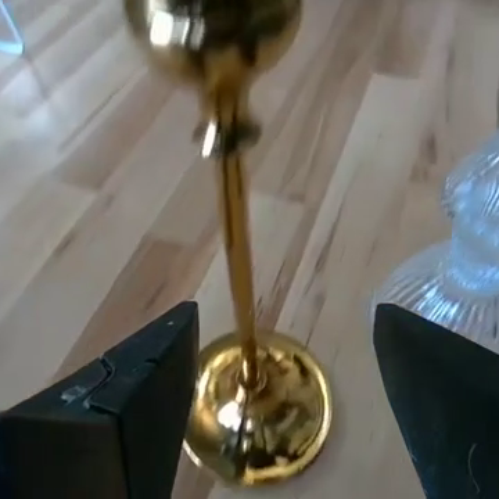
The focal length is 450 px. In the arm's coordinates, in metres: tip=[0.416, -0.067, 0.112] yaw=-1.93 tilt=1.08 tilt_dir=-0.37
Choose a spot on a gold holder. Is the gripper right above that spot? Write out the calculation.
Gold holder: at (214, 40)
Spot straight below the gripper: (268, 458)
Offset right in the picture ~ -0.016 m
Offset up in the picture ~ 0.011 m
Picture right, in the arm's axes = (cos(yaw), sin(yaw)) = (cos(-1.93), sin(-1.93)) = (-0.352, -0.936)
Picture up, in the arm's axes = (-sin(yaw), cos(yaw)) = (0.936, -0.352)
Move = offset right * picture right + offset up * picture up = -0.016 * (-0.352, -0.936) + 0.011 * (0.936, -0.352) = (0.016, 0.011) m
New position = tip + move = (0.416, -0.067) + (0.016, 0.011) = (0.432, -0.056) m
Distance to move = sqrt(0.016**2 + 0.011**2) = 0.019 m
Lined up (within 0.02 m)? 0.019 < 0.02, so yes
